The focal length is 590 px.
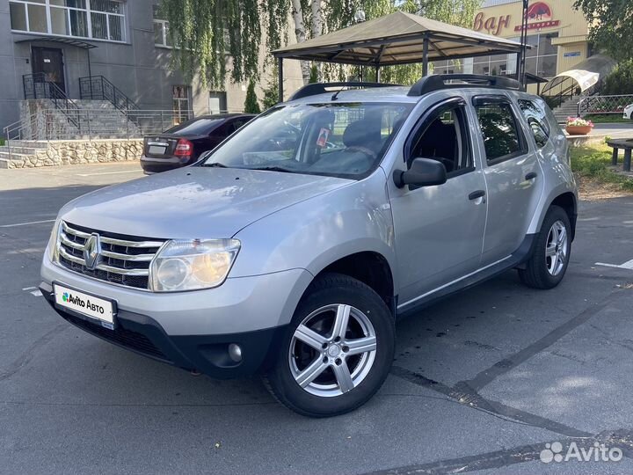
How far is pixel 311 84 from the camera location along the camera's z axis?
17.3ft

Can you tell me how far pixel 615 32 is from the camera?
14.6m

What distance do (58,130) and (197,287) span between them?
21.0m

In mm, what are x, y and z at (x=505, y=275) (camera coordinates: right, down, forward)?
(1936, 393, 6023)

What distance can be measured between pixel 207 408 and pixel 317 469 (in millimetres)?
885

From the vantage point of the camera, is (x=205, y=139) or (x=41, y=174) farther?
(x=41, y=174)

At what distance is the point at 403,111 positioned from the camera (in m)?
3.97

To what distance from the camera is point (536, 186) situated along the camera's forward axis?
4.98 meters

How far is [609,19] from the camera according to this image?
14469 millimetres

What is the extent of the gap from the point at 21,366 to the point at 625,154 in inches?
477

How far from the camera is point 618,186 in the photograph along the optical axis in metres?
11.1

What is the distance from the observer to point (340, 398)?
327 centimetres

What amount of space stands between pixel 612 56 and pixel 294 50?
956 cm

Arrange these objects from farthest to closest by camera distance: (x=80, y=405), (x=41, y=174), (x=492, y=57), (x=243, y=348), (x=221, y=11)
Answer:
(x=492, y=57), (x=221, y=11), (x=41, y=174), (x=80, y=405), (x=243, y=348)

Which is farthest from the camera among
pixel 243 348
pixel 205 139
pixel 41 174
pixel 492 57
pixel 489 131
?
pixel 492 57

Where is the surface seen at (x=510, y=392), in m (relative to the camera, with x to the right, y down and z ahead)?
(1.16, 0.93, 3.53)

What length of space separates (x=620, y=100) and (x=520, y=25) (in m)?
12.8

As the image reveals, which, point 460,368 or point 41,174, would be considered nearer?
point 460,368

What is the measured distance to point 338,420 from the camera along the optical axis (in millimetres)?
3256

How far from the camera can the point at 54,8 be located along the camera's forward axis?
23969 millimetres

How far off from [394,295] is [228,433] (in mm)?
1279

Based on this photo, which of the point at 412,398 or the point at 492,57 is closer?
the point at 412,398

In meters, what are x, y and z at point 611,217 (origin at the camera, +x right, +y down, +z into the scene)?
(4.38, -0.29, 8.72)
